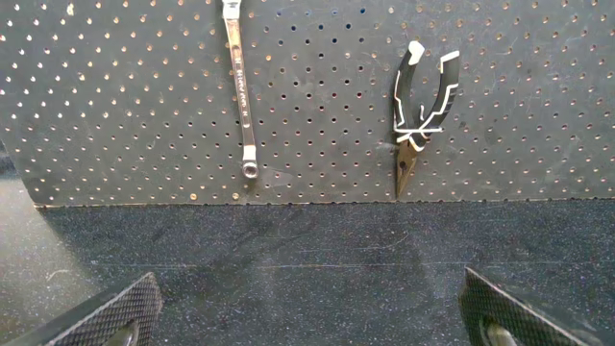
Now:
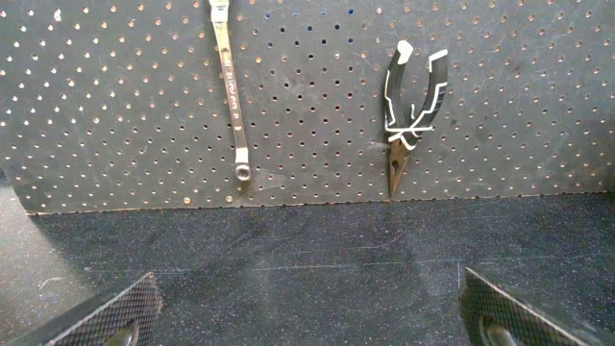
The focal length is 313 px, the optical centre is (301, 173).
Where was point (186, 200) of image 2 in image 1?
[193, 196]
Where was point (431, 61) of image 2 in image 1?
[443, 63]
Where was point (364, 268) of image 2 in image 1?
[370, 269]
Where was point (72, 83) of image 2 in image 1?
[83, 77]
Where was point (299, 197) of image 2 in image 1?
[305, 196]
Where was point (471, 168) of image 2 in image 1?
[479, 171]
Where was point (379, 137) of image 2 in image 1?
[387, 138]
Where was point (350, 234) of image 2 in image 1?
[356, 235]
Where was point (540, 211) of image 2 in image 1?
[548, 216]
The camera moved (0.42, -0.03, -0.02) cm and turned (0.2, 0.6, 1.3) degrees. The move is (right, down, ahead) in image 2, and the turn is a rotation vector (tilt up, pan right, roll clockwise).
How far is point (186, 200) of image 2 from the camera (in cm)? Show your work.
Same point in image 1: (193, 196)
Lens distortion: small
With the camera's turn undone = (193, 196) rotated by (-0.2, -0.6, -1.3) degrees = (190, 200)
Disparity in x = 190 − 186 = 4 px, too small to triangulate
Depth ≈ 37.9 cm
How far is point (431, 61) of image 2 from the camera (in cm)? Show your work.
Same point in image 1: (443, 63)
Lens distortion: small
With the camera's turn undone = (443, 63) rotated by (-0.2, -0.6, -1.3) degrees = (436, 62)
Disparity in x = 436 − 431 = 5 px, too small to triangulate
Depth ≈ 26.9 cm
